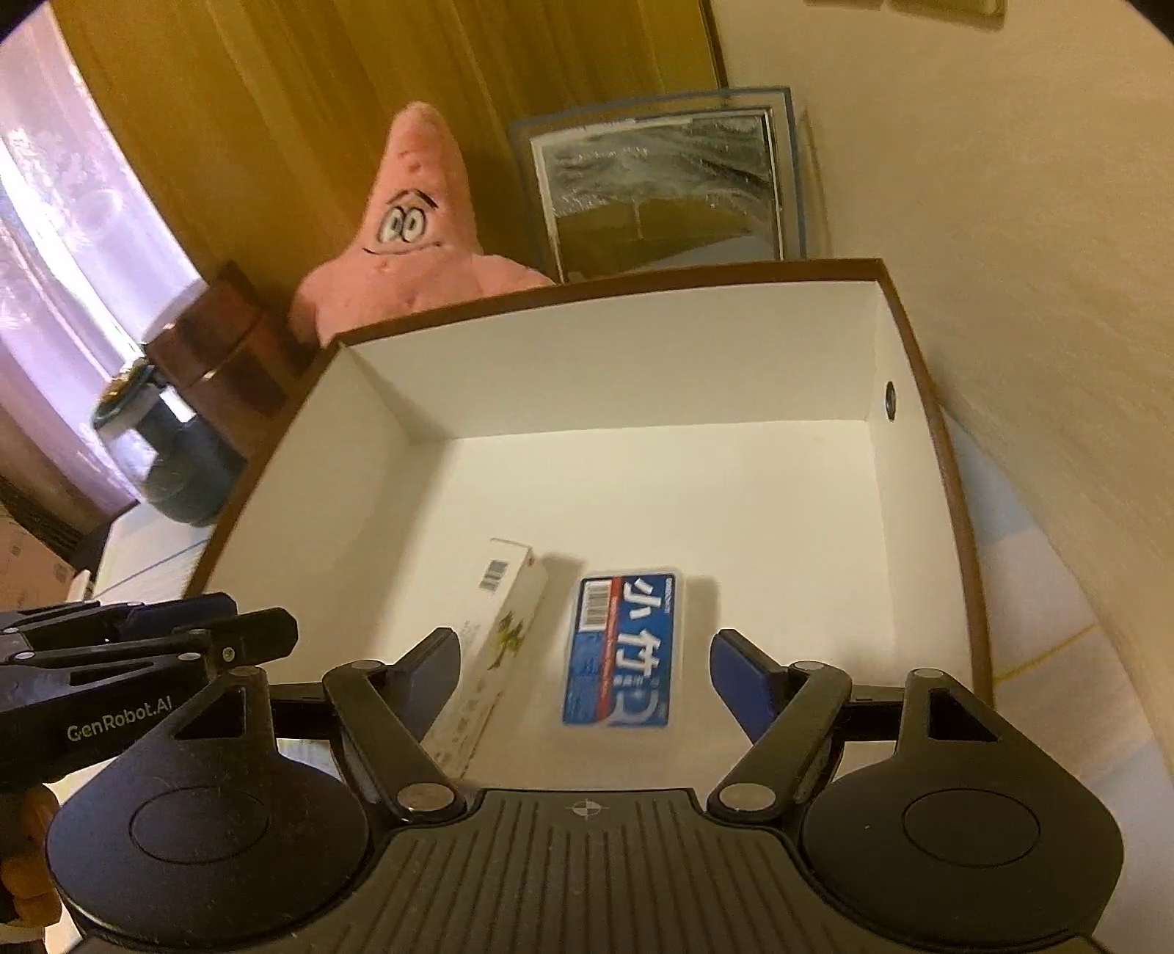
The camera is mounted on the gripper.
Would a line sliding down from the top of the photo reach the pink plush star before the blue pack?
Yes.

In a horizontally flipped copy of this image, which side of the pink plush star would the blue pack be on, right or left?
Left.

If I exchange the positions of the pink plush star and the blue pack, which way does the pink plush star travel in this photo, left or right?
Right.

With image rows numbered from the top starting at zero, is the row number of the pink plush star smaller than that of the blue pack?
Yes.

